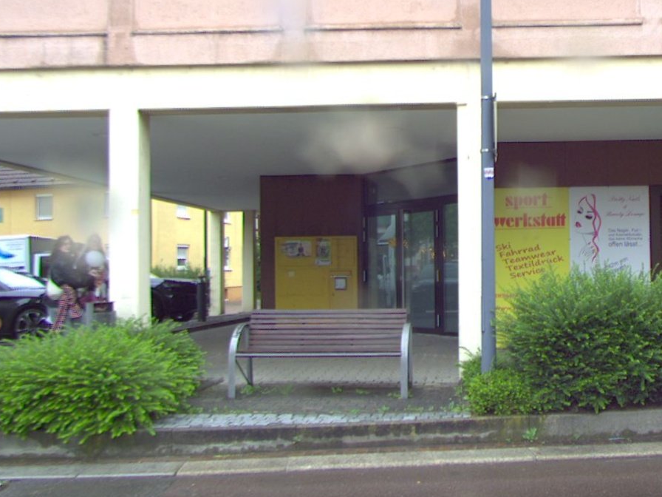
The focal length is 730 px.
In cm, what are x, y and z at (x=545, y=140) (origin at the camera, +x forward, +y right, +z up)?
(1048, 316, 153)

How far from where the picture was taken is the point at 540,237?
10.6 meters

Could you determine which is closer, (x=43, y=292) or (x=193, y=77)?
(x=193, y=77)

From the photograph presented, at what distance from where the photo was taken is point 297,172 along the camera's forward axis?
14553mm

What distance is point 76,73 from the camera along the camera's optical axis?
8992 mm

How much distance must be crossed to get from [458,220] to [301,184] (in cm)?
684

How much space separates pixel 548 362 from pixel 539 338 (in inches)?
8.7

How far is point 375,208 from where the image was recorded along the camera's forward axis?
45.7 feet

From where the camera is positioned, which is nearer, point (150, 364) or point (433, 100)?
point (150, 364)

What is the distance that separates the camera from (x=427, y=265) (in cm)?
1287

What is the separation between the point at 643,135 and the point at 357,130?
417 cm

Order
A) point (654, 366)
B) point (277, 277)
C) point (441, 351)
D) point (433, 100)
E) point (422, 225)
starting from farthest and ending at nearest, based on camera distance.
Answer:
1. point (277, 277)
2. point (422, 225)
3. point (441, 351)
4. point (433, 100)
5. point (654, 366)

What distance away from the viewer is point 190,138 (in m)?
11.0

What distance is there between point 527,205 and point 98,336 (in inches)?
243

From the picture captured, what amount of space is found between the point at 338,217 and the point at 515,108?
6.22 meters

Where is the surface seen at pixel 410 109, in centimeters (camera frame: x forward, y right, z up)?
(888, 97, 162)

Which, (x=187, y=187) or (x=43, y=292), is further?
(x=187, y=187)

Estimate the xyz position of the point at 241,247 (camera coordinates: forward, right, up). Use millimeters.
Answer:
(22693, -2570, 20)

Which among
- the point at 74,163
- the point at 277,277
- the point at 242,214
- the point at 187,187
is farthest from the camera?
the point at 242,214

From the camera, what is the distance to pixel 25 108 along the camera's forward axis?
9.10 meters

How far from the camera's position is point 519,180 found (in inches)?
416

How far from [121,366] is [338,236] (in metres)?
8.30

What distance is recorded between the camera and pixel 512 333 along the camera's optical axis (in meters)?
6.43
